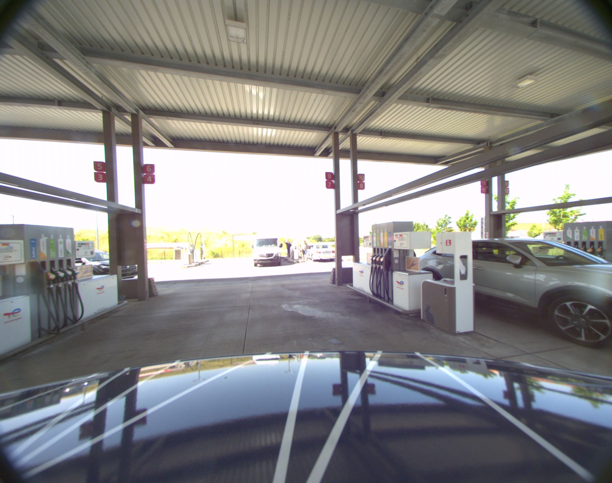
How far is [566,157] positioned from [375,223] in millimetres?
36066

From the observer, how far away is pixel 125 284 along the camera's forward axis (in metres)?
6.71

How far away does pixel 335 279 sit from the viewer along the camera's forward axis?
7746 millimetres

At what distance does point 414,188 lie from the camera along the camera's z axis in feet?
12.5

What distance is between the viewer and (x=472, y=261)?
3.34 metres

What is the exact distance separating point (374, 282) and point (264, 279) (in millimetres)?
6480

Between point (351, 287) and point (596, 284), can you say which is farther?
point (351, 287)

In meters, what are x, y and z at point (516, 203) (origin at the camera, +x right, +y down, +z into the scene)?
(20.06, -3.82, 20.56)

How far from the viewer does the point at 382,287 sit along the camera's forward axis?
5.13 m

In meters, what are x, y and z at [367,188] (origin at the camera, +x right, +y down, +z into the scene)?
(2.17, -1.99, 7.75)

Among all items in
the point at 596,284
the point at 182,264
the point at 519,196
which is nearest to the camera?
the point at 596,284

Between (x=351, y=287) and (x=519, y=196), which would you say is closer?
(x=351, y=287)

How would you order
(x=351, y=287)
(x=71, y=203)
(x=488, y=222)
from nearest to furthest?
(x=71, y=203)
(x=351, y=287)
(x=488, y=222)

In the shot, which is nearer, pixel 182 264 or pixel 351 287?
pixel 351 287

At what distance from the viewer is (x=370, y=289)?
552 cm

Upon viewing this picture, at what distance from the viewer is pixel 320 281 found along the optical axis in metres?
9.54

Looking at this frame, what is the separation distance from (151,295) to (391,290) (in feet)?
23.5

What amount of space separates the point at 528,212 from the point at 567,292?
22.3ft

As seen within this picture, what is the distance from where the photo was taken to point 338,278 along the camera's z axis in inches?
304

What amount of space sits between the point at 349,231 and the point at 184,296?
633cm

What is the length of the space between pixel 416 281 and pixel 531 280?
1.71 metres

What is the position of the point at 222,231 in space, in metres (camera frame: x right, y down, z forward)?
(-23.09, -3.33, 58.64)

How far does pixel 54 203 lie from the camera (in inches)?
147
